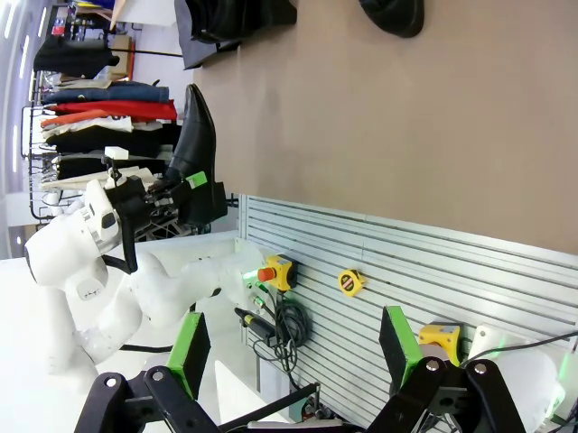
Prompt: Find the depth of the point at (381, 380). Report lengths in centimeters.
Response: 70.4 centimeters

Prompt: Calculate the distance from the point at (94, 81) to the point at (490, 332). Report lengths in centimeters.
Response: 203.3 centimeters

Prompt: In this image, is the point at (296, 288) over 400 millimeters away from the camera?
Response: Yes

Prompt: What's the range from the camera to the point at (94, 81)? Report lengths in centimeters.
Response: 149.9 centimeters

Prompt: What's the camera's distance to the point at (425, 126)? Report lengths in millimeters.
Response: 431 millimeters

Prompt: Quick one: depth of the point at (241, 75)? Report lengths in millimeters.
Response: 775 millimeters

